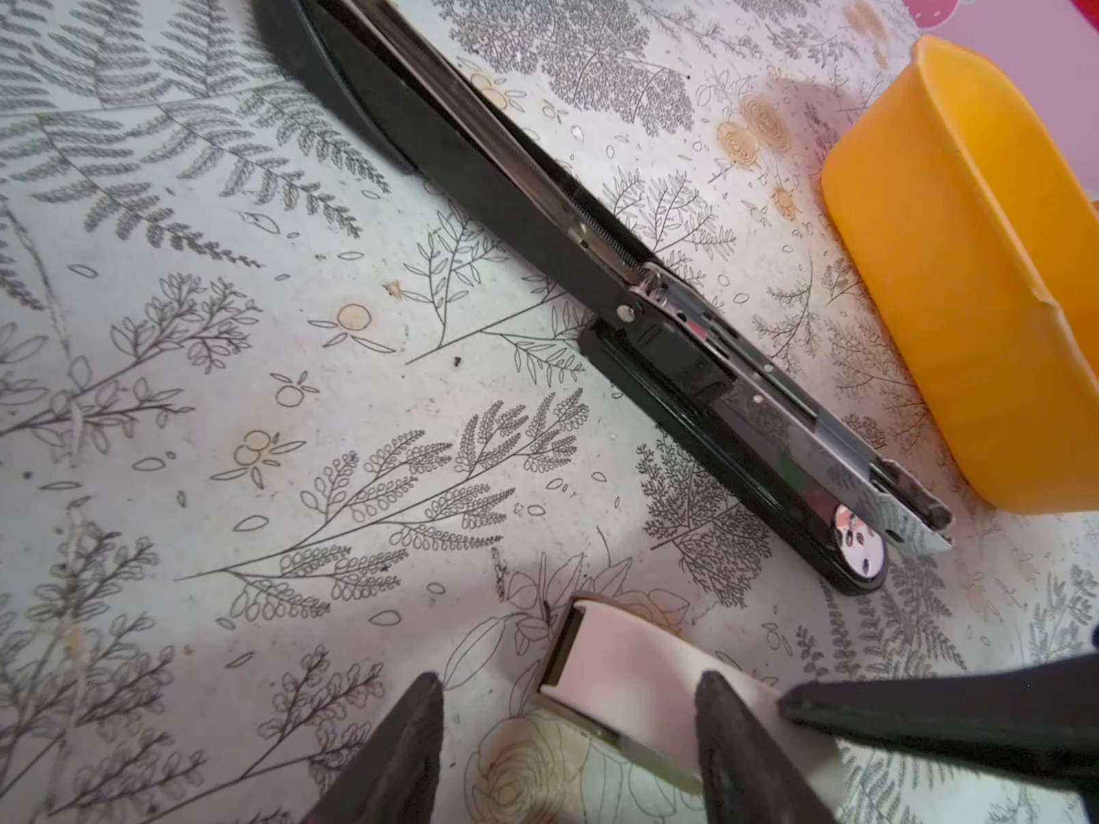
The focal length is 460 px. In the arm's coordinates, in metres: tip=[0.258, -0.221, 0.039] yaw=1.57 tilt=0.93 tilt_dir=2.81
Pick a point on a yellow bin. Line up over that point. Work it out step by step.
Yellow bin: pixel (1052, 375)
Where the gripper would land: (518, 685)
Gap right in the picture ~ 0.218 m
Gap up in the picture ~ 0.108 m
Picture right, in the arm's axes = (cos(yaw), sin(yaw)) = (cos(1.57), sin(1.57)) = (0.001, 1.000)
Picture up, in the arm's axes = (-sin(yaw), cos(yaw)) = (-1.000, 0.001)
Move = gap right * picture right + gap up * picture up = 0.218 * (0.001, 1.000) + 0.108 * (-1.000, 0.001) = (-0.108, 0.218) m
Goal = tip + move = (0.258, -0.221) + (-0.108, 0.218) = (0.150, -0.003) m
Distance to move = sqrt((-0.108)**2 + 0.218**2) = 0.243 m
Already lined up (within 0.02 m)? 0.243 >= 0.02, so no
